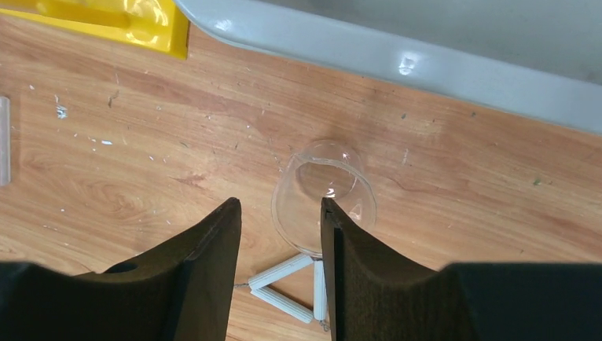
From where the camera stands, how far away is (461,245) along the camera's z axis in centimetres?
25.6

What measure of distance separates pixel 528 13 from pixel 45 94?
343 mm

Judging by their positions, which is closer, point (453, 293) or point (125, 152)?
point (453, 293)

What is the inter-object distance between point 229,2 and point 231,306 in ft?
0.873

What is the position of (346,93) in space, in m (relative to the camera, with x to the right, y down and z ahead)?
(0.032, -0.053, 0.232)

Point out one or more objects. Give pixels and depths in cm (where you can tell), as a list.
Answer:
- counter (105, 171): 26.8 cm
- beaker (303, 203)
- bin (405, 61): 8.8 cm

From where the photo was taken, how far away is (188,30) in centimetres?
22.9

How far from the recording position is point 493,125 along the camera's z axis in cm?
22.9

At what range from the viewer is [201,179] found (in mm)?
262

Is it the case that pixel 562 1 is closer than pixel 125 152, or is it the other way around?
pixel 562 1

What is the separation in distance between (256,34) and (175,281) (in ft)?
0.209

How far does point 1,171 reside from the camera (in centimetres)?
27.0

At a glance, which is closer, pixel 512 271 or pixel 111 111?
pixel 512 271

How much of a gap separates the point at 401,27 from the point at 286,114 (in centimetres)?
9.4

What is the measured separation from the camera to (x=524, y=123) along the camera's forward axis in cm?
22.7

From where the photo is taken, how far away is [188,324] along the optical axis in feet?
0.240

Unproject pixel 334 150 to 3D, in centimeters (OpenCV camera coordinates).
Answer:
(2.4, -1.5, 24.4)

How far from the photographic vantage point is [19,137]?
0.267 meters
